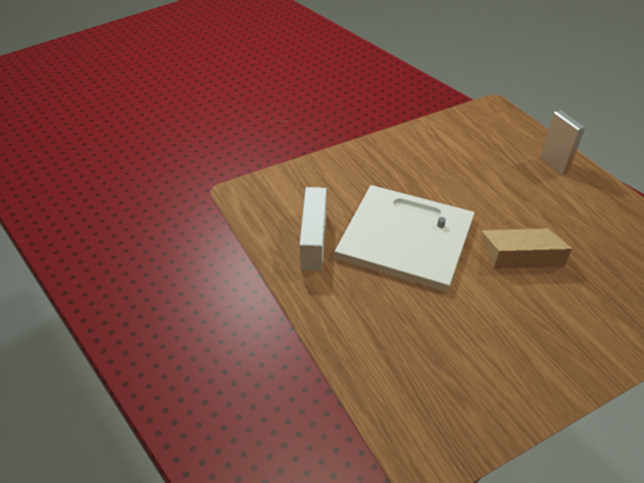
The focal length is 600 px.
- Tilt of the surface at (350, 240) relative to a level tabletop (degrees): 0
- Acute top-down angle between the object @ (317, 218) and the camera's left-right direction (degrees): 87
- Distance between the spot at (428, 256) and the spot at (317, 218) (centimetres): 10.8
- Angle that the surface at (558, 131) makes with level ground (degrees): 90
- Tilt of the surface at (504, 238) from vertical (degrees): 65
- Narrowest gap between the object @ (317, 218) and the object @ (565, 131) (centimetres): 25.8
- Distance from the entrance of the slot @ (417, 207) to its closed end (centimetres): 0.5
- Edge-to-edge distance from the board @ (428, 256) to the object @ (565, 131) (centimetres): 13.0
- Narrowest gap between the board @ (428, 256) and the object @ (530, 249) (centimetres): 1.1
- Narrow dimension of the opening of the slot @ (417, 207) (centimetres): 1.5
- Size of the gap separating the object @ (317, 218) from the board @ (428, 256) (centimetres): 1.1
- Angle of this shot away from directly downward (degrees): 45
